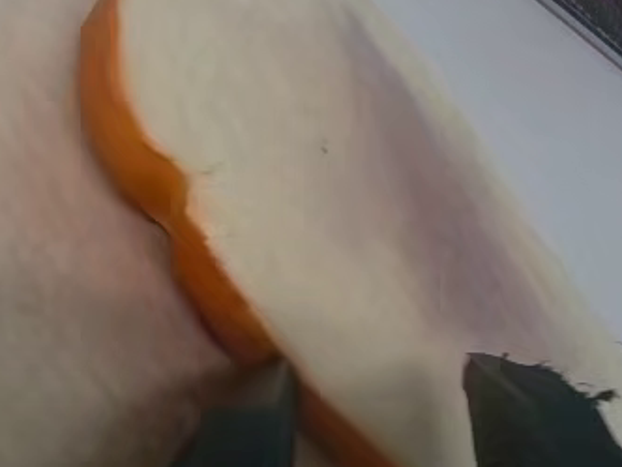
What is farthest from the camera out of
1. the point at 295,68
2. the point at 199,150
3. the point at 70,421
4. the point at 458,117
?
the point at 458,117

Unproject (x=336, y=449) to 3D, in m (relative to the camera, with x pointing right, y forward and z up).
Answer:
(0.003, 0.098, -0.029)

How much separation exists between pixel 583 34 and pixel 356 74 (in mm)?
227

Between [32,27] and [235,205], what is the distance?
0.037 metres

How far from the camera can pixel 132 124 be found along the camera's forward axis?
0.325 ft

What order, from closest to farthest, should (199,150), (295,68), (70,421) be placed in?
1. (70,421)
2. (199,150)
3. (295,68)

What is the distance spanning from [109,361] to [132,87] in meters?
0.037

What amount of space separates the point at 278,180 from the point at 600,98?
0.787 feet

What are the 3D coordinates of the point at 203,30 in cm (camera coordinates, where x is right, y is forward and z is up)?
(-1.6, 11.5, 3.0)

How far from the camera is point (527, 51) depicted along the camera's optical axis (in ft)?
0.908

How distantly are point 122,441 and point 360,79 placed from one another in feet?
0.280

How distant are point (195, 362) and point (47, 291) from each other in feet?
0.067

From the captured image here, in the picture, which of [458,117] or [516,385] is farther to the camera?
[458,117]

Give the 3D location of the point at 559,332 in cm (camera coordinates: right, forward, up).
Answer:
(5.3, 15.6, -2.1)

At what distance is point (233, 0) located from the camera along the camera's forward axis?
12.3 centimetres

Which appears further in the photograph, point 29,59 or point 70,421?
point 29,59

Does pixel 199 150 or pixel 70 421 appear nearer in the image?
pixel 70 421

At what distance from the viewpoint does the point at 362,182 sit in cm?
12.6

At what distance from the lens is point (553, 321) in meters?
0.156

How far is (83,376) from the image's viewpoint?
85mm

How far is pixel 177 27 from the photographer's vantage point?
111mm

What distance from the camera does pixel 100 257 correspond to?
94 millimetres

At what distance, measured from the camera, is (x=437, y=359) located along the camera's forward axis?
117 millimetres
